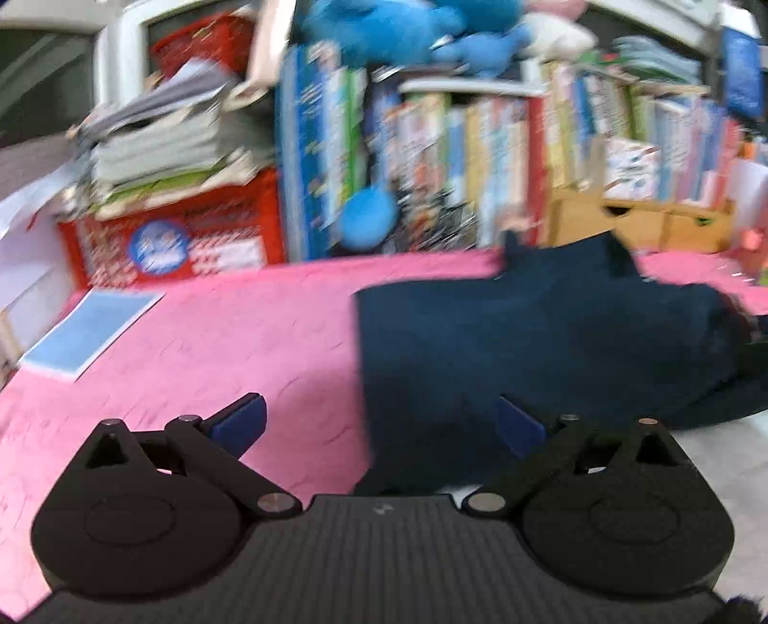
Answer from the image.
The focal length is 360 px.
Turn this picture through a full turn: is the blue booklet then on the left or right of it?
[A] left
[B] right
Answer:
[A]
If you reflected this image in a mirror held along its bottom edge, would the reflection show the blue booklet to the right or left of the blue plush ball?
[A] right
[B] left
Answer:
[B]
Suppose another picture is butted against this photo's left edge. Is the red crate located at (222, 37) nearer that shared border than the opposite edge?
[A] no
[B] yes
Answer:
[B]
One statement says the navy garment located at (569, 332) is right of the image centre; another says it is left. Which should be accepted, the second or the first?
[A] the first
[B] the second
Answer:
[A]
